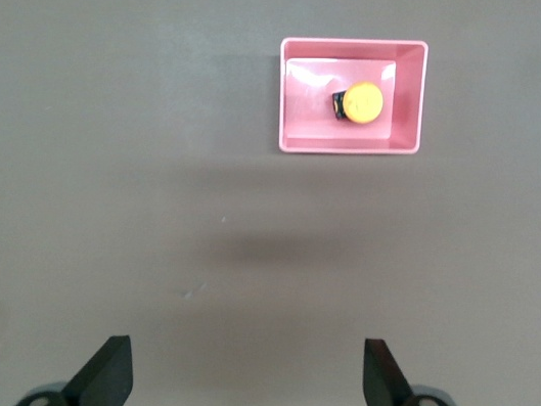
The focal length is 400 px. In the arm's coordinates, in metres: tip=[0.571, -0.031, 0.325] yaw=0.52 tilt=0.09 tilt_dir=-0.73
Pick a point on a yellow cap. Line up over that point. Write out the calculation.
Yellow cap: at (362, 98)
Spot straight below the gripper: (258, 201)
Error right in the picture: about 0.103 m
Error up in the picture: about 0.115 m
Picture right, in the arm's axes = (cos(yaw), sin(yaw)) = (cos(0.52), sin(0.52)) = (0.868, 0.497)
Picture up, in the arm's axes = (-sin(yaw), cos(yaw)) = (-0.497, 0.868)
Move = error right * picture right + error up * picture up = 0.103 * (0.868, 0.497) + 0.115 * (-0.497, 0.868) = (0.032, 0.151) m
Goal = tip + move = (0.571, -0.031) + (0.032, 0.151) = (0.603, 0.120) m
Length of the move = sqrt(0.032^2 + 0.151^2) = 0.154 m
Lined up to begin with (within 0.02 m)? 0.154 >= 0.02, so no
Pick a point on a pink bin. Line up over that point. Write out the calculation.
Pink bin: at (319, 68)
Spot straight below the gripper: (258, 201)
Error right in the picture: about 0.071 m
Error up in the picture: about 0.154 m
Picture right, in the arm's axes = (cos(yaw), sin(yaw)) = (cos(0.52), sin(0.52)) = (0.868, 0.497)
Picture up, in the arm's axes = (-sin(yaw), cos(yaw)) = (-0.497, 0.868)
Move = error right * picture right + error up * picture up = 0.071 * (0.868, 0.497) + 0.154 * (-0.497, 0.868) = (-0.015, 0.169) m
Goal = tip + move = (0.571, -0.031) + (-0.015, 0.169) = (0.556, 0.138) m
Length of the move = sqrt((-0.015)^2 + 0.169^2) = 0.170 m
Lined up to begin with (within 0.02 m)? 0.170 >= 0.02, so no
